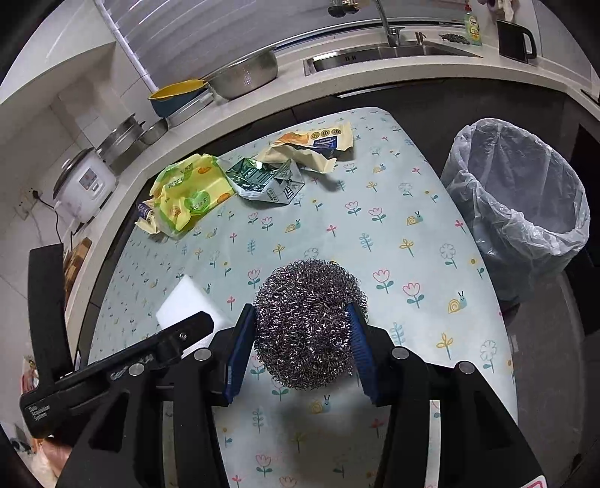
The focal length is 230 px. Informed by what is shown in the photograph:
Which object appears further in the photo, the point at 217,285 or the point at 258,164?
the point at 258,164

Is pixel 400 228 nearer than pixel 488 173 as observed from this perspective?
Yes

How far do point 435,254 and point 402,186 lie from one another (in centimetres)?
9.9

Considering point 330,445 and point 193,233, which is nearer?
point 330,445

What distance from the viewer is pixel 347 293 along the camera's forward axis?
0.414 feet

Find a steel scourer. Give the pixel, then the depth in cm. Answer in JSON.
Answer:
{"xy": [308, 323], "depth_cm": 11.8}

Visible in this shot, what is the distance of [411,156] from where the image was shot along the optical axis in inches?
10.73

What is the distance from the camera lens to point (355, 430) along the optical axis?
0.442 ft

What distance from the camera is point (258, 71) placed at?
54.7cm

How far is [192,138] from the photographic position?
1.707 feet

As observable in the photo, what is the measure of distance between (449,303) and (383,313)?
2.31 inches

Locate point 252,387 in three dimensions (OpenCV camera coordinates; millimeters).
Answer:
(-44, 122, 183)

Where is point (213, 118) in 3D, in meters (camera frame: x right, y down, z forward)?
(-0.250, -0.383, 0.550)

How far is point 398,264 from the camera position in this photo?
20.0 cm

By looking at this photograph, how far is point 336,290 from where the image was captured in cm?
12.7

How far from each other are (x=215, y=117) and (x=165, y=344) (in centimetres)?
64.1

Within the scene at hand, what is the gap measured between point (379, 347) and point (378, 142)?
325 millimetres

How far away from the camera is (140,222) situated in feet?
1.303
